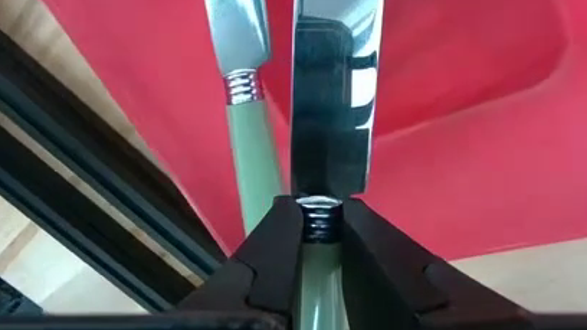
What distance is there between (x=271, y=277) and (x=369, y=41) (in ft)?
0.18

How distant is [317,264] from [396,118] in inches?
3.89

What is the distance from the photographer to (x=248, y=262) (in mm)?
73

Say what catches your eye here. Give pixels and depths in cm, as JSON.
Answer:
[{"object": "blade", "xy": [331, 117], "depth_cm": 10.2}, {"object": "black frame rail", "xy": [17, 157], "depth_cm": 24.0}, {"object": "green-handled knife", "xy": [333, 2], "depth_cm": 9.7}]

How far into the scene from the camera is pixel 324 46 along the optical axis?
0.10 meters

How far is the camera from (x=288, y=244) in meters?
0.08

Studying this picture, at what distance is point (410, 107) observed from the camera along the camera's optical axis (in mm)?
183

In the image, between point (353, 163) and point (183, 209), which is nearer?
point (353, 163)

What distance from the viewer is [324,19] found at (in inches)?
3.84

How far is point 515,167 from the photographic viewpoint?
0.14 m

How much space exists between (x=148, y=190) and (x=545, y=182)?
16.5 centimetres

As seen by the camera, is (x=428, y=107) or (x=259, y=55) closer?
(x=259, y=55)

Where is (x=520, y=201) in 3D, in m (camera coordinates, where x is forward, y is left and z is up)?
(0.134, -0.064, -0.010)

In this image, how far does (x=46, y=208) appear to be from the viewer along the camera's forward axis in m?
0.24

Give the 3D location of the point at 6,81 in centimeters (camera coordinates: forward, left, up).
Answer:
(19.7, 12.6, 3.7)

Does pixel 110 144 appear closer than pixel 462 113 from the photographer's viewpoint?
No

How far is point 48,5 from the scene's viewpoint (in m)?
0.11

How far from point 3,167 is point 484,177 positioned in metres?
0.23
